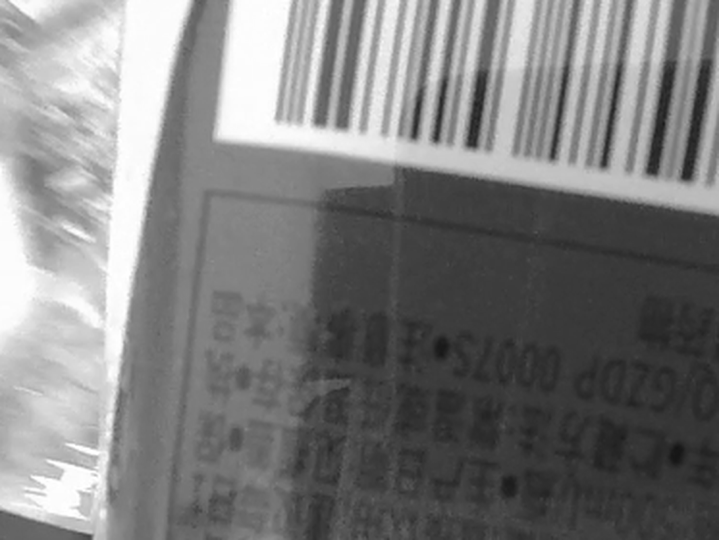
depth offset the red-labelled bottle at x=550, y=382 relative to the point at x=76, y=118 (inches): -9
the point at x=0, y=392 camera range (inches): 9
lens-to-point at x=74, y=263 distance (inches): 10
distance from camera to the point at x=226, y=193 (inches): 2
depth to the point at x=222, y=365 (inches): 2
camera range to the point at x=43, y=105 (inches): 11
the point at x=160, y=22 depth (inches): 2
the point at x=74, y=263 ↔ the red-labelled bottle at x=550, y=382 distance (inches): 9
